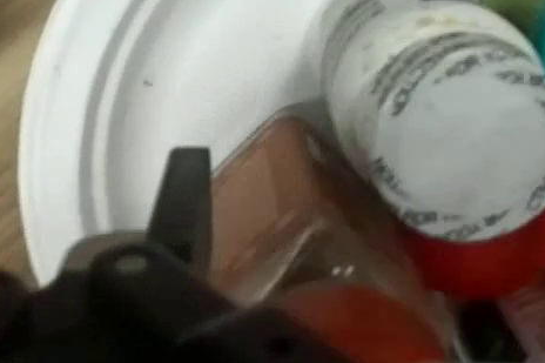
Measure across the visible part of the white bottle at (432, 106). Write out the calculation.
Physical size ≈ 4.1 cm
Edge pixels: (360, 172), (517, 30)
Size in pixels = √((517 - 360)² + (172 - 30)²) = 212 px
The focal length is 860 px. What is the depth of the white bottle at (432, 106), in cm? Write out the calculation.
Distance from the camera = focal length × physical size / size in pixels = 860 × 4.1 / 212 = 16.6 cm
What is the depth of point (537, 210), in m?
0.166
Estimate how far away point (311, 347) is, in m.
0.092
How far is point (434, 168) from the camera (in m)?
0.162
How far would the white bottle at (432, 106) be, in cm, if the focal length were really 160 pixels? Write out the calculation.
Distance from the camera = focal length × physical size / size in pixels = 160 × 4.1 / 212 = 3.1 cm
